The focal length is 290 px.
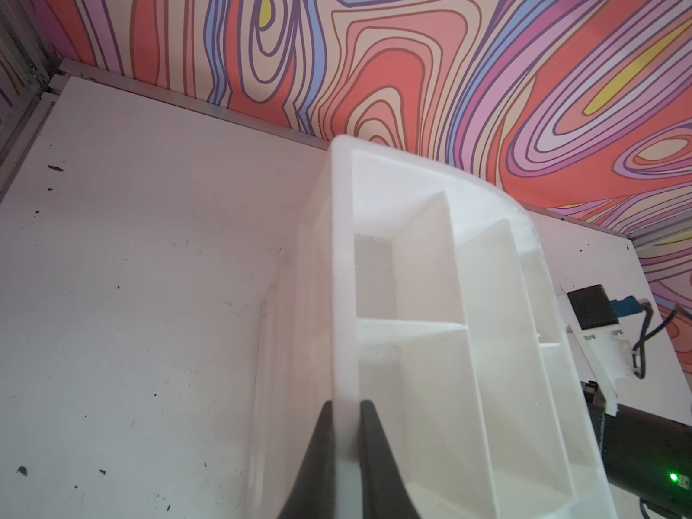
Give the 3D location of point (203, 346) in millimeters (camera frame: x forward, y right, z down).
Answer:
(307, -151, 85)

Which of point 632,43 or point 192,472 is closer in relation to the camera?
point 192,472

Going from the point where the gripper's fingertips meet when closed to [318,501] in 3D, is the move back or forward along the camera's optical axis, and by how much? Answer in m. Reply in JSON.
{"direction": "back", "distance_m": 0.036}

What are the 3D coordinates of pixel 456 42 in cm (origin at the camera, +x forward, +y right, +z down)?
(36.1, 13.9, -25.7)

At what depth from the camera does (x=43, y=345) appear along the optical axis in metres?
0.263

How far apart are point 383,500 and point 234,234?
13.50 inches

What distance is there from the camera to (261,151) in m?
0.417

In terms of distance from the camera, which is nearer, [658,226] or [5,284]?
[5,284]

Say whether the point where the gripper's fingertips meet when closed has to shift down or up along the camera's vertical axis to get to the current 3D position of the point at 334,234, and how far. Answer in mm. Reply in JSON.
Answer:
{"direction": "up", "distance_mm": 57}

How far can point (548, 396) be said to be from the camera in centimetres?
15.5

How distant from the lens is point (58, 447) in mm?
245

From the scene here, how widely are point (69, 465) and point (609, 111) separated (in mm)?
762

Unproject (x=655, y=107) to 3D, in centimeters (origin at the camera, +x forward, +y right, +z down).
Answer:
(43.5, 46.8, -21.5)

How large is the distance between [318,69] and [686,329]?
2.988 feet

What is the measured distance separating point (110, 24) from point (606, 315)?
1.955 ft

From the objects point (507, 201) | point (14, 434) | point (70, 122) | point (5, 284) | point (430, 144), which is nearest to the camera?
point (507, 201)

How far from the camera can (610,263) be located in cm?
63.7

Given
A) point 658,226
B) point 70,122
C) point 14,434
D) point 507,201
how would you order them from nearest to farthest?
point 507,201, point 14,434, point 70,122, point 658,226

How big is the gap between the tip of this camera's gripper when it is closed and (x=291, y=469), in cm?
6.8

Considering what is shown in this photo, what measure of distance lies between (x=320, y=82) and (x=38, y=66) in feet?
1.158

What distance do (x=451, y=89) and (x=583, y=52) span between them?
0.162 m

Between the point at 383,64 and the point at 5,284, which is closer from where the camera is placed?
the point at 5,284

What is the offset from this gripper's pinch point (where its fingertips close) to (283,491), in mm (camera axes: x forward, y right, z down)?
(57, -33, 64)

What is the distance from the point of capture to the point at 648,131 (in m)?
0.469

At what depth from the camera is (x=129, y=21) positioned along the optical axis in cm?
34.1

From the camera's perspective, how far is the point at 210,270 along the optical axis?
0.336 meters

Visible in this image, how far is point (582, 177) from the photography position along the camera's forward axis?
567 mm
